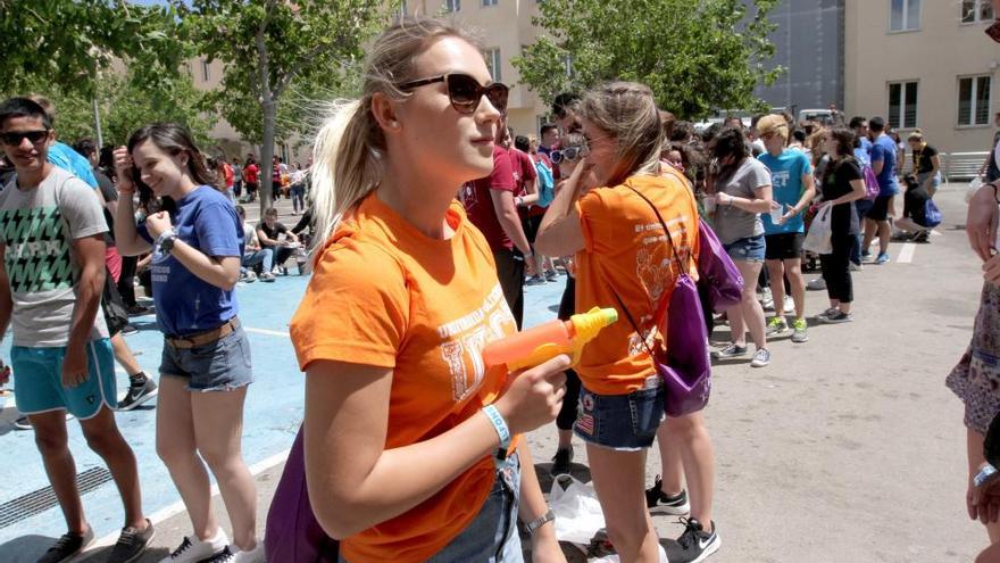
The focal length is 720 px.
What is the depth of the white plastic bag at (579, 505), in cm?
350.0
